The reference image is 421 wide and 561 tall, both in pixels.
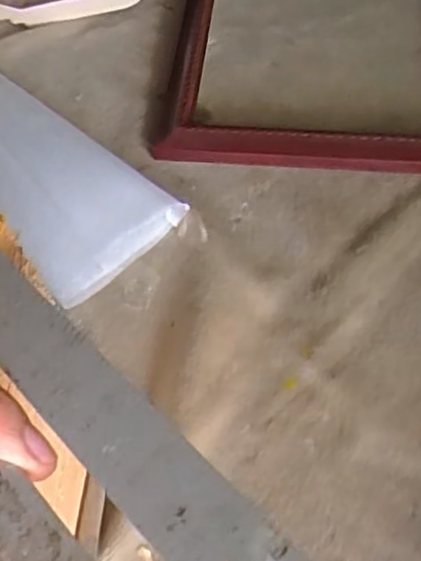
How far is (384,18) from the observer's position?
0.531 meters

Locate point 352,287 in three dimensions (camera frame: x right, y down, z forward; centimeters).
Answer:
(8.4, 0.4, 37.5)

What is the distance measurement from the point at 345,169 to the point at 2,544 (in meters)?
0.330

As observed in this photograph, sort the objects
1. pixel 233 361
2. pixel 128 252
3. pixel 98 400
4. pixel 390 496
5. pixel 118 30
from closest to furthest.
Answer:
pixel 98 400 < pixel 390 496 < pixel 233 361 < pixel 128 252 < pixel 118 30

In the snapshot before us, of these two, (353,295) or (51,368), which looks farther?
(353,295)

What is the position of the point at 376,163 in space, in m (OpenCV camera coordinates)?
(0.113, -0.080, 0.422)

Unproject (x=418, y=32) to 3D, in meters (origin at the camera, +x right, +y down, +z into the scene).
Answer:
(0.176, -0.211, 0.515)

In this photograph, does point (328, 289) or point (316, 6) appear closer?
point (328, 289)

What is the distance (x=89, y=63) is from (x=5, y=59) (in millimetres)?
67

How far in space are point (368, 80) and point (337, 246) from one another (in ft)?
0.550

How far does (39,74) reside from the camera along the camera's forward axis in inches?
19.40

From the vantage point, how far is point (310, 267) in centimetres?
38.6

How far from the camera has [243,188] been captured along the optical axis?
0.423 meters

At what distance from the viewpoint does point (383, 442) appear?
0.328 metres

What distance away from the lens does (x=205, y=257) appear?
1.239 feet

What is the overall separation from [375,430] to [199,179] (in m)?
0.197

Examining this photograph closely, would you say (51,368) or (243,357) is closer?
(51,368)

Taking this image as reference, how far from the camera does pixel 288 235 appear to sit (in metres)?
0.404

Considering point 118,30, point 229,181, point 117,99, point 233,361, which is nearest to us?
point 233,361

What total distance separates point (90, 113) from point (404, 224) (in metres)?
0.245

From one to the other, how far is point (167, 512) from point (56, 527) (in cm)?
2.8

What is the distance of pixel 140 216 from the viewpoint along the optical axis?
0.381 m

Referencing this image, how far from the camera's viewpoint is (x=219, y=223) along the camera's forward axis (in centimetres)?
40.4
